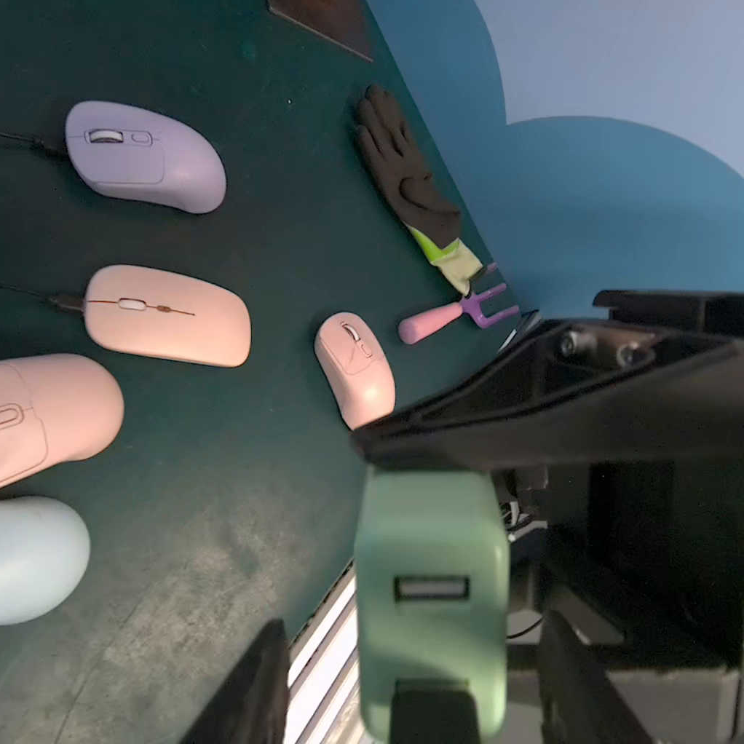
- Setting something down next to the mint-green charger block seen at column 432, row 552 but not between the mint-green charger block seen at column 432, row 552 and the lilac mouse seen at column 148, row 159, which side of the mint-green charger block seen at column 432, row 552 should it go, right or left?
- right
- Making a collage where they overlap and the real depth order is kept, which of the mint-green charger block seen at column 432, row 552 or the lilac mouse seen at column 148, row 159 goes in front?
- the mint-green charger block
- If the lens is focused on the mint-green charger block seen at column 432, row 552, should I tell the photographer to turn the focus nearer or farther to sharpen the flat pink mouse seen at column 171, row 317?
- farther
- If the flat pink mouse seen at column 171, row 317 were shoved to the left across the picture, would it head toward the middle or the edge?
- the edge
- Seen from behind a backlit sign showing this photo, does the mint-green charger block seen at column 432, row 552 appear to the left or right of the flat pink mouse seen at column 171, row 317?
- left
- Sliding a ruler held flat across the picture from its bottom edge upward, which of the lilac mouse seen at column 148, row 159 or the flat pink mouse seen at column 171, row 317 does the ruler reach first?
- the flat pink mouse
